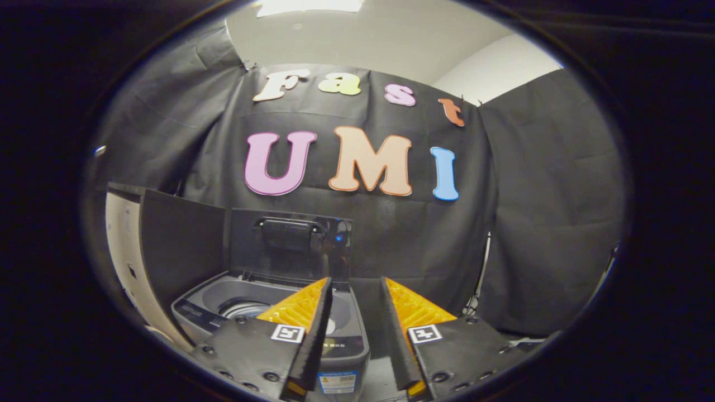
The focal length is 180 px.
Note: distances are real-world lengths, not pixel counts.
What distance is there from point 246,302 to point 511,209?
1.151m

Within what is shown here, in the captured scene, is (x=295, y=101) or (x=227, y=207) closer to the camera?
(x=227, y=207)

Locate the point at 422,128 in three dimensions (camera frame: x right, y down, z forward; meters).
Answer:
(0.281, -0.427, 0.749)

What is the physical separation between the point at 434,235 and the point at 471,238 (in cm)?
21.7

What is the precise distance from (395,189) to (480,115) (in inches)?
38.81

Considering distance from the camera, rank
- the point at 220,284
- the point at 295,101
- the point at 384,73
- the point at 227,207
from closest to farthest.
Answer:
the point at 220,284 → the point at 227,207 → the point at 295,101 → the point at 384,73

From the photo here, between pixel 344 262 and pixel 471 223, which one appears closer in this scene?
pixel 344 262

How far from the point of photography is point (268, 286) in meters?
0.375

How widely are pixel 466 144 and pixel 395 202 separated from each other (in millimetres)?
586

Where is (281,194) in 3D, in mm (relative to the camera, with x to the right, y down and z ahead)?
(-290, -57, 616)

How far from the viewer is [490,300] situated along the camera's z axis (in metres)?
0.667

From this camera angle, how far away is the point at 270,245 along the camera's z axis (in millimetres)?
415

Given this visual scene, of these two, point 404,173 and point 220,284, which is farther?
point 404,173

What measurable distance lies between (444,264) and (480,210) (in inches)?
14.00

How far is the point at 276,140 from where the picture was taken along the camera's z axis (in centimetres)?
62.2

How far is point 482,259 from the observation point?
2.484ft

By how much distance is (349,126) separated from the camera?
66.6cm

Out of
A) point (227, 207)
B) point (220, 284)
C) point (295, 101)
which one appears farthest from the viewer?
point (295, 101)

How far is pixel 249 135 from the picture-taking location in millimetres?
617

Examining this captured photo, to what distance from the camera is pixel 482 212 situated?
770mm

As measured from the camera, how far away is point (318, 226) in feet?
1.452

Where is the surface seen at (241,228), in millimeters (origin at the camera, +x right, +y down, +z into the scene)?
(-321, 62, 407)

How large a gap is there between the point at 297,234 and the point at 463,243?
2.257ft
